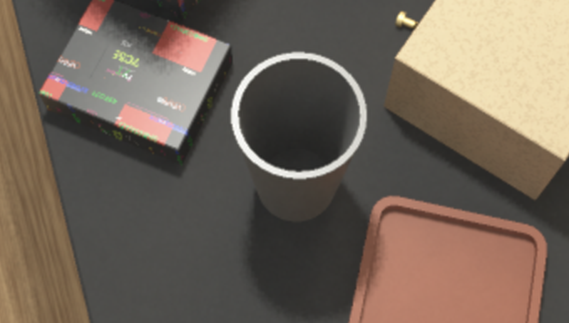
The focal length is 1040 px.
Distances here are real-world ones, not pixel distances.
[request] what is distance between the spot at [410, 281] and the spot at [414, 94]
[reply] approximately 4.1 in
[request] What's the camera depth reading for the spot at [317, 305]?
[reply] approximately 22.8 in
[request] Does the gap between the lens and the spot at [477, 216] exceed 10 in?
[reply] yep
[request] How far from the camera would you say the spot at [414, 94] is?
[reply] approximately 22.7 in
[request] Work out how far the spot at [477, 216] is from the spot at [178, 143].
[reply] approximately 6.8 in
[request] What is the distance between the camera and the spot at [367, 77]?
[reply] approximately 24.6 in
[request] What is the Euclidean distance between the spot at [317, 305] and the spot at [367, 77]?
[reply] approximately 5.5 in
